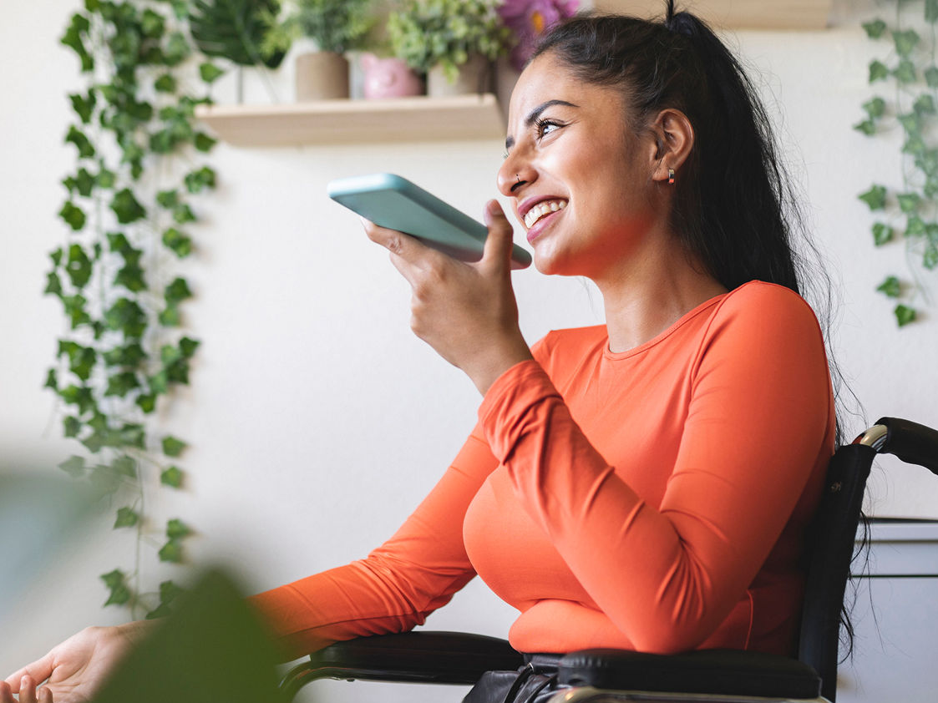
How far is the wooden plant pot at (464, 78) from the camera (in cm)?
228.7
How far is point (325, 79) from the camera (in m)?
2.305
